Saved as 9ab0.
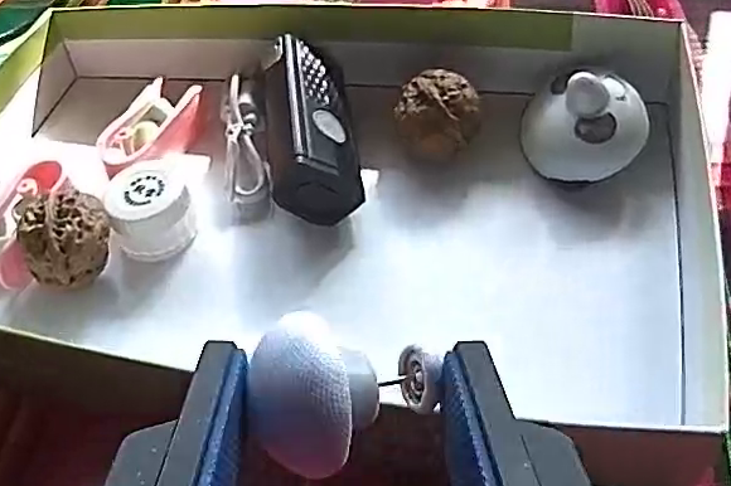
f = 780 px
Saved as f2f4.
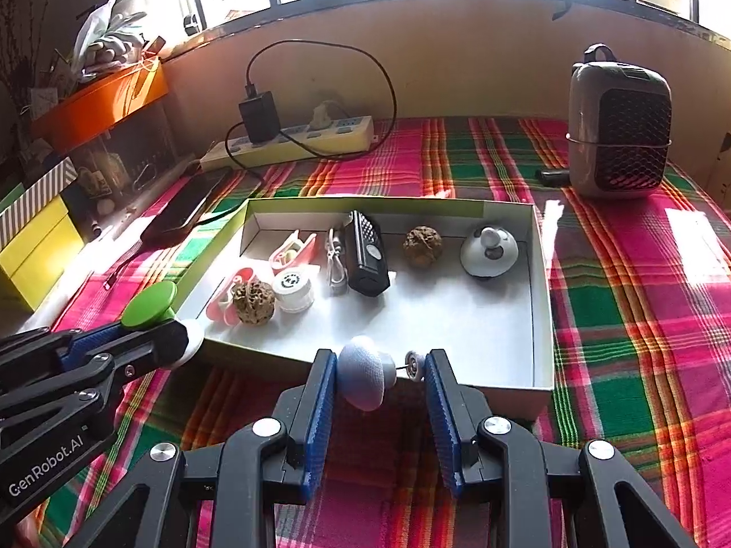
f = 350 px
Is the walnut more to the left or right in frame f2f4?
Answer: left
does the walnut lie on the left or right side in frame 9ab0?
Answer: left
